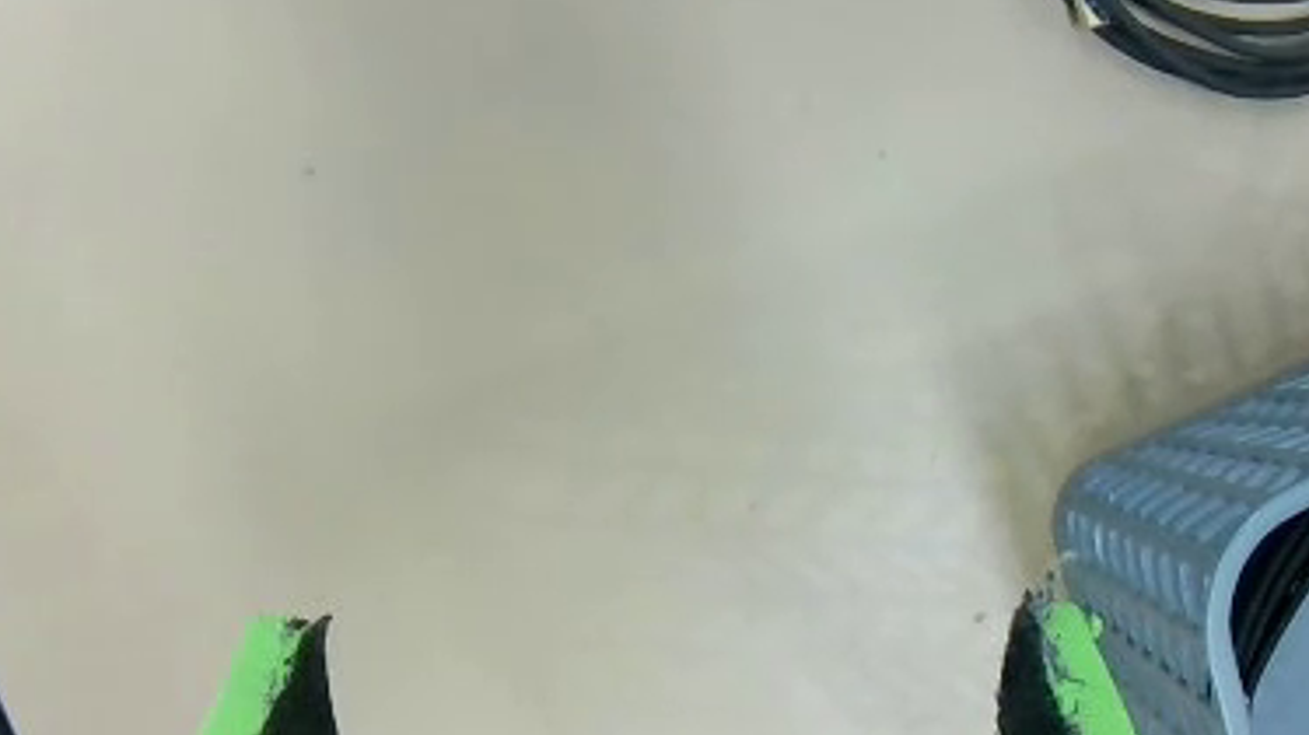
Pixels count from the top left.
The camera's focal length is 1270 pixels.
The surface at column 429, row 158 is 0 cm above the table.
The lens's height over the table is 33 cm.
